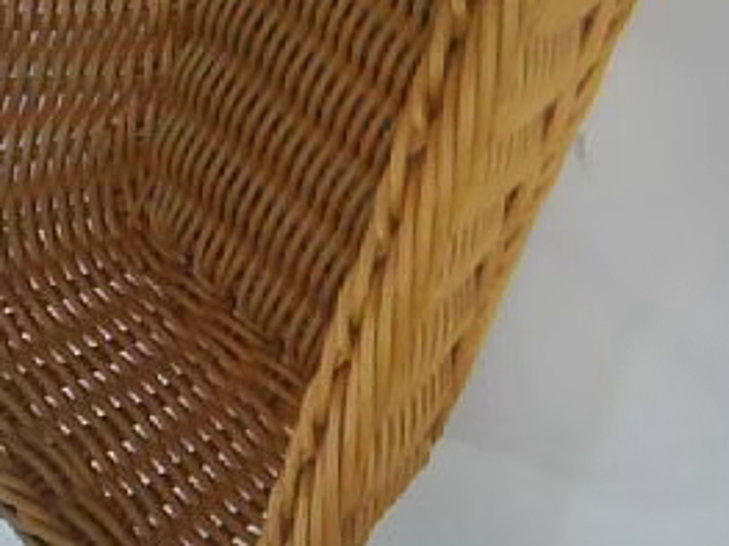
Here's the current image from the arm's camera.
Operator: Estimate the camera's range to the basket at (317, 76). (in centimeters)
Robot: 36.6 cm
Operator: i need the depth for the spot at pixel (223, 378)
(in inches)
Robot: 14.8 in
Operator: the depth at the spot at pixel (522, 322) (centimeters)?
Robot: 33.7 cm
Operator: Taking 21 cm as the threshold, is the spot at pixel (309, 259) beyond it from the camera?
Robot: Yes
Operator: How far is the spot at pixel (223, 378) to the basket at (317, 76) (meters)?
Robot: 0.083 m
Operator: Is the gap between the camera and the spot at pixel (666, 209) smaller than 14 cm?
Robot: No
